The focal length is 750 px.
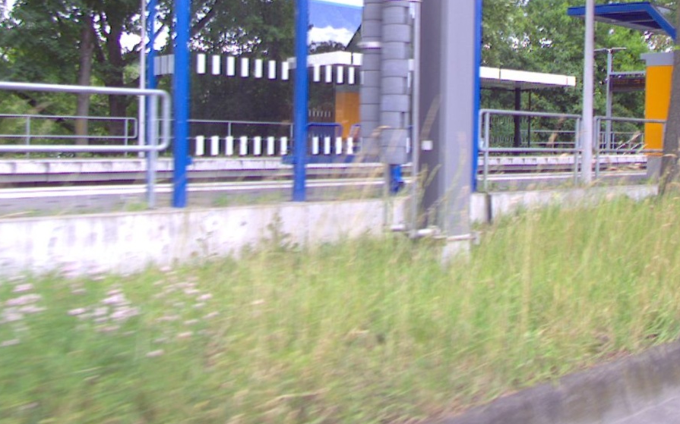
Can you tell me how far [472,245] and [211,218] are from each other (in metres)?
2.09

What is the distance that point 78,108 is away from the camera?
2776cm

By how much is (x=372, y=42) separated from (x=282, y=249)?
1.77m

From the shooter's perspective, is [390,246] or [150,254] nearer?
[150,254]

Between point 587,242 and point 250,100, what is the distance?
2177 cm

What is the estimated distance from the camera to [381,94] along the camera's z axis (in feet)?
18.6

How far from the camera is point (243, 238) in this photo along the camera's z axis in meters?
6.28

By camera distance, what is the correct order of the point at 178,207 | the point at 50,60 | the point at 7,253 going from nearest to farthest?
1. the point at 7,253
2. the point at 178,207
3. the point at 50,60

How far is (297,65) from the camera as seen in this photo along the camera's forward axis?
6.67m

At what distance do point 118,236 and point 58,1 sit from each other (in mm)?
12763

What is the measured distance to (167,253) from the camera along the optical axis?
582 centimetres

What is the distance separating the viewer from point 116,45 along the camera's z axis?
1016 inches

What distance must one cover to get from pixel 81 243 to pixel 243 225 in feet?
4.44

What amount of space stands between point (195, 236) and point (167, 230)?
26cm

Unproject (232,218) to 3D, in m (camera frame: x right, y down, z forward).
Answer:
(-0.88, 0.04, 6.18)

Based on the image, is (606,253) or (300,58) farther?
(300,58)

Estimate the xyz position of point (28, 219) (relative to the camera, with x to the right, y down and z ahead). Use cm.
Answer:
(-211, 4, 518)

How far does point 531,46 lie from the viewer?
42443 mm

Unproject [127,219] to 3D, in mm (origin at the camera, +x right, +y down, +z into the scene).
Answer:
(-1572, 44, 5623)

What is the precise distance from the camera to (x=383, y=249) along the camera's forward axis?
640cm

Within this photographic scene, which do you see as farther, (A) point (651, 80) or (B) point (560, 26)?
(B) point (560, 26)

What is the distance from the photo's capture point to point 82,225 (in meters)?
5.40

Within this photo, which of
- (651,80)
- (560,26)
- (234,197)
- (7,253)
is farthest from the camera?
(560,26)
